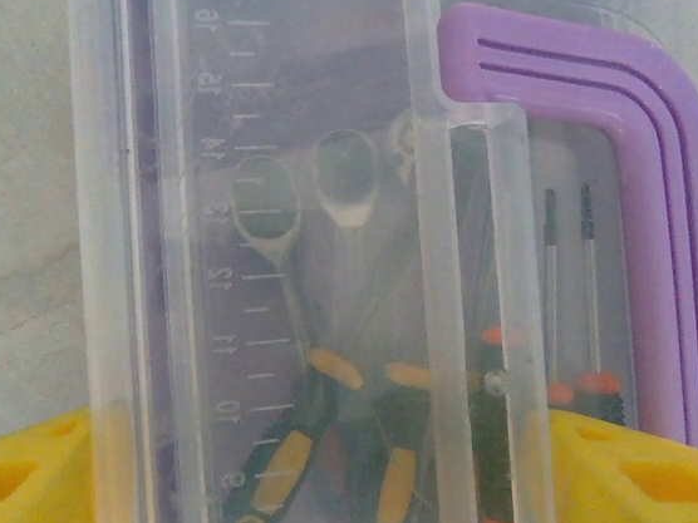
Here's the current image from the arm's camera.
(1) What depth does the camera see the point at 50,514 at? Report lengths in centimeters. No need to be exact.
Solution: Approximately 7 centimeters
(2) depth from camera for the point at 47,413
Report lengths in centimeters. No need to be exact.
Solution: Approximately 17 centimeters
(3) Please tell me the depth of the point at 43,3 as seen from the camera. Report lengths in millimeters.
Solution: Approximately 165 millimeters
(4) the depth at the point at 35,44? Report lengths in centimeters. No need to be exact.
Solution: Approximately 16 centimeters
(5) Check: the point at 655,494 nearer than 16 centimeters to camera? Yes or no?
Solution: Yes
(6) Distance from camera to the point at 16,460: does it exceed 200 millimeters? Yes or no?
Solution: No
